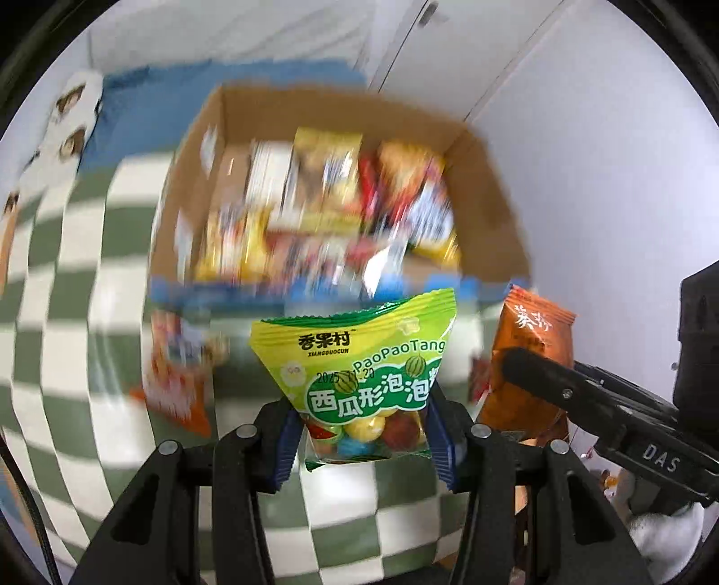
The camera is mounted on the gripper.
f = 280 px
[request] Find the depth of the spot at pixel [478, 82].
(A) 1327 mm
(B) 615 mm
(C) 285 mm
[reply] A
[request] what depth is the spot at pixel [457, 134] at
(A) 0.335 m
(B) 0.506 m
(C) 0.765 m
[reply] A
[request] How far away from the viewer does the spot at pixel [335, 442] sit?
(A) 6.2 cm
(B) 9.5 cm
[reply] B
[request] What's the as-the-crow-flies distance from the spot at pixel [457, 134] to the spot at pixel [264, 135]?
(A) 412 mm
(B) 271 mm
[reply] B
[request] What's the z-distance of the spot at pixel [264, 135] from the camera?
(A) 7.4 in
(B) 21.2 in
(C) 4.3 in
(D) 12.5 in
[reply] D
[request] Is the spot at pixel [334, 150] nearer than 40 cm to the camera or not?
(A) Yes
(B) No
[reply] A
